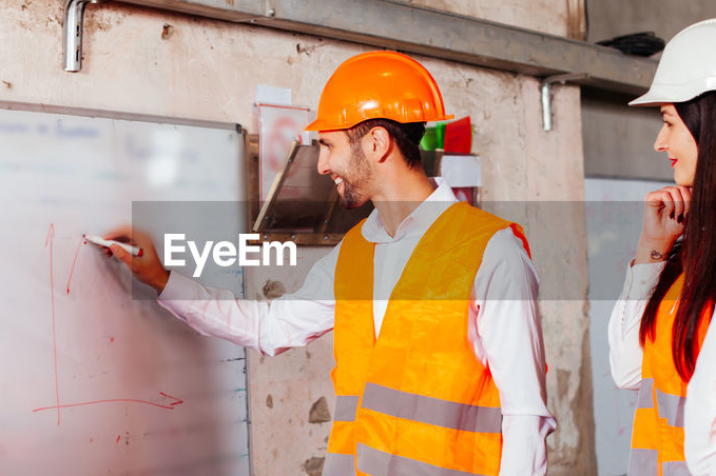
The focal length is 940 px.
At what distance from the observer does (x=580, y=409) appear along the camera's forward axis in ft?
12.0

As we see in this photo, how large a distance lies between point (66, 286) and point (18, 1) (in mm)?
714

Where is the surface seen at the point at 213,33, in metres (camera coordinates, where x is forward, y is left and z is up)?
(2.67, 0.41, 0.58)

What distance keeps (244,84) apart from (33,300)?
90 cm

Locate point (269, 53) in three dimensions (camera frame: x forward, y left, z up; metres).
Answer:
(2.80, 0.26, 0.55)

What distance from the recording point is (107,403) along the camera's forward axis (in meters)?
2.35

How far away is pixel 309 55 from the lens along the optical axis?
2.89 metres

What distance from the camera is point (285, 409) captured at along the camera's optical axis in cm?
281

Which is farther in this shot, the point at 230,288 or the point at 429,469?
the point at 230,288

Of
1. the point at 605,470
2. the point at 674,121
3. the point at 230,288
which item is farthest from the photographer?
the point at 605,470

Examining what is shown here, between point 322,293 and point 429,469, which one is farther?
point 322,293

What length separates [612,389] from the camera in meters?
4.01

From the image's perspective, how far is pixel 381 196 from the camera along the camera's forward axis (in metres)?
2.16

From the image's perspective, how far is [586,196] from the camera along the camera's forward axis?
13.2 feet

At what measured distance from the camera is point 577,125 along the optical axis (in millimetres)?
3758

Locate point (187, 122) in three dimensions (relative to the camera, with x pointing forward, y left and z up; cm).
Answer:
(257, 47, 32)

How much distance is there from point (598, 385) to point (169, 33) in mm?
2354

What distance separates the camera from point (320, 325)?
234cm

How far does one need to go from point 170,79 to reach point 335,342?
95 centimetres

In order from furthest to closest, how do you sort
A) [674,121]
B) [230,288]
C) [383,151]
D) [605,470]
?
[605,470]
[230,288]
[383,151]
[674,121]

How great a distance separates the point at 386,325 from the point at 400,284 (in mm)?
94

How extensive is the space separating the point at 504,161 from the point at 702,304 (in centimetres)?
197

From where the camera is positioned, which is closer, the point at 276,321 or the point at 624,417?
the point at 276,321
